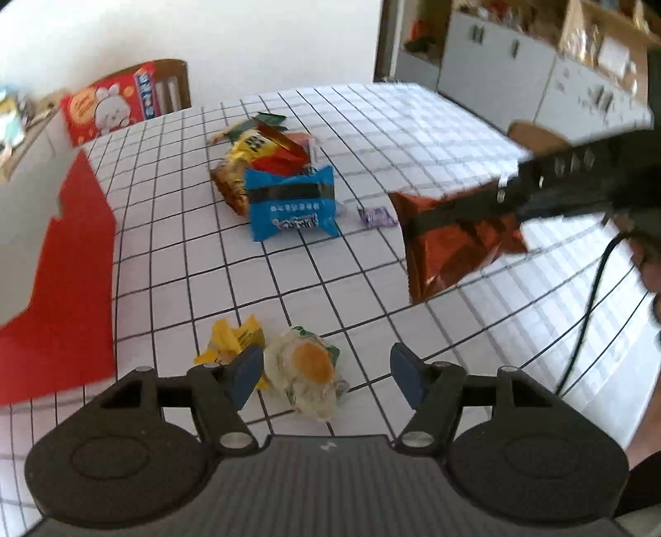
[request] Range to pixel column 350, row 383?
[reply] I'd estimate 8.6 inches.
[request] what is distance between pixel column 579, row 260 and pixel column 394, row 153
[reply] The distance is about 11.9 inches.
[request] How far is pixel column 579, row 260 from me, looking through this camera?
[reply] Somewhere near 12.1 inches.
[request] Give the depth of pixel column 394, row 153 relative to the camera.
[reply] The depth is 16.2 inches.
[request] depth of pixel column 507, row 350
[reply] It's about 9.2 inches away.
[request] Compared with pixel column 218, row 108, is pixel column 545, row 330 farther from the camera?
[reply] No
[request] Find the distance between pixel column 196, row 452 and pixel column 545, row 330.
[reply] That's roughly 12.2 inches.
[request] the depth at pixel column 196, row 452?
[reply] About 2.0 inches.
